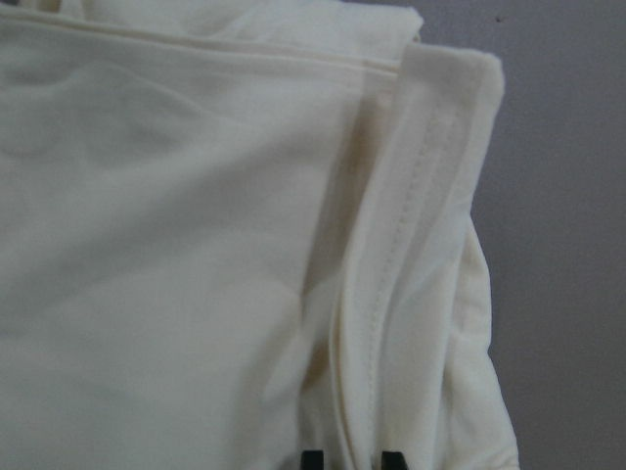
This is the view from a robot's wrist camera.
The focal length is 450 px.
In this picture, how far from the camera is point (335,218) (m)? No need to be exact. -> Around 0.19 metres.
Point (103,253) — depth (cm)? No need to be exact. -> Approximately 18 centimetres.
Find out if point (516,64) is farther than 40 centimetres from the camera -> no
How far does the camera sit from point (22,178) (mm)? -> The depth is 179 millimetres.
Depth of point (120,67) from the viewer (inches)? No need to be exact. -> 7 inches or so.
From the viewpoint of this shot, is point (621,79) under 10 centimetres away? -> no
